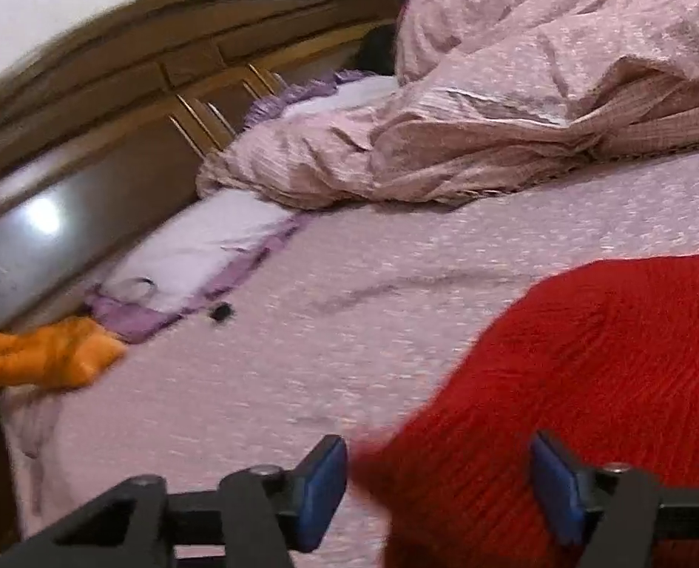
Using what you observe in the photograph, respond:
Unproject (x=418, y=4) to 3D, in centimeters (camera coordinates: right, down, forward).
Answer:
(15.0, -70.8, 125.7)

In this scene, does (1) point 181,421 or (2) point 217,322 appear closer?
(1) point 181,421

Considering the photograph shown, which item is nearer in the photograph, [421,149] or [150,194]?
[421,149]

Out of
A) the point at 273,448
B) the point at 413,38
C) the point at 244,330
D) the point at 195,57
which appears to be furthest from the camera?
the point at 195,57

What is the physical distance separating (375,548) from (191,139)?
1.254 metres

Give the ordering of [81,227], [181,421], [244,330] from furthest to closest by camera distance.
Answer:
[81,227] > [244,330] > [181,421]

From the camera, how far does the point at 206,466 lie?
0.400 metres

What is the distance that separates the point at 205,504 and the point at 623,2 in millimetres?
1119

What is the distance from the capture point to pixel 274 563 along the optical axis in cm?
6.6

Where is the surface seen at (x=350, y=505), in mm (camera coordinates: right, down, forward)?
(-2, 126, 298)

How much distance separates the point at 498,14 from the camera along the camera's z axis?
3.483ft

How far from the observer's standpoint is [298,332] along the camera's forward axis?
0.553 meters

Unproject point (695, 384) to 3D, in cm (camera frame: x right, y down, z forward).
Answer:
(10.2, 2.9, 13.8)

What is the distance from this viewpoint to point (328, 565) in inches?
10.38

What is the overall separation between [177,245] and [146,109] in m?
0.577

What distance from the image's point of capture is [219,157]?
1235 mm

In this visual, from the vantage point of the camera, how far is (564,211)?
0.539 m

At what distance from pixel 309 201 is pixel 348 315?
47.1 centimetres

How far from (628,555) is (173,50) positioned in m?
1.585

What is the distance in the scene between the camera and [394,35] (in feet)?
5.154

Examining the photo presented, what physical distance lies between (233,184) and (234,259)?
0.357 m

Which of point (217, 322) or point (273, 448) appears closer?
point (273, 448)

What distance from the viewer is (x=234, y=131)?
1.398 m
